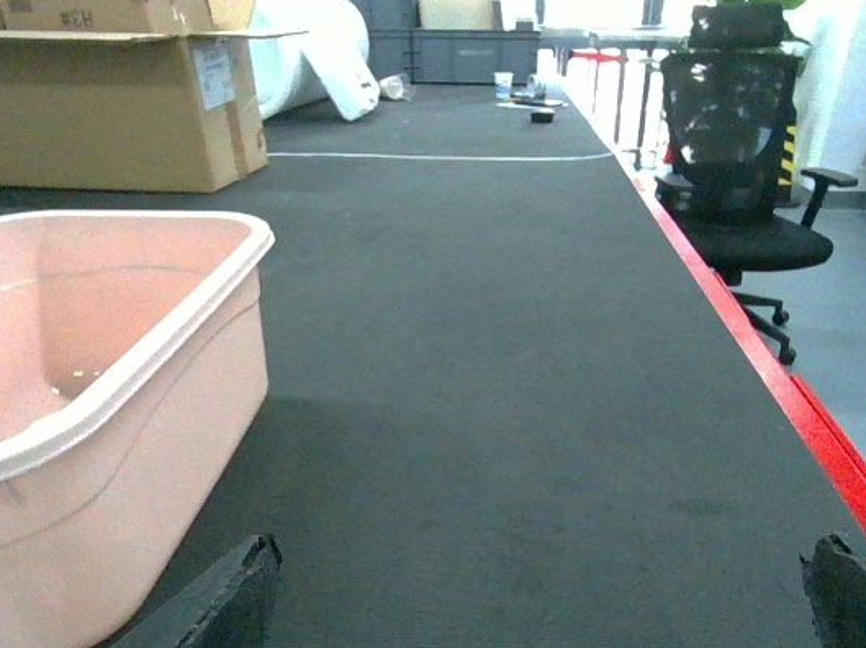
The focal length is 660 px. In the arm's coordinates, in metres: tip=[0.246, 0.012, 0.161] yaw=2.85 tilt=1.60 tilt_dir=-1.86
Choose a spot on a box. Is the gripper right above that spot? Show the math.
Box: pixel (76, 442)
Spot straight below the gripper: below the image
Offset right in the image ≈ -0.170 m
Offset up in the image ≈ 0.140 m
Image right, in the arm's axes = (cos(yaw), sin(yaw)) = (cos(2.85), sin(2.85)) = (-0.958, 0.287)
Image up, in the arm's axes = (-sin(yaw), cos(yaw)) = (-0.287, -0.958)
Move = offset right × image right + offset up × image up = -0.170 × (-0.958, 0.287) + 0.140 × (-0.287, -0.958) = (0.123, -0.183) m
New position = tip + move = (0.246, 0.012) + (0.123, -0.183) = (0.369, -0.171) m
Length of the move = √(0.123² + (-0.183)²) = 0.220 m
Lined up (within 0.02 m)? 0.220 ≥ 0.02, so no
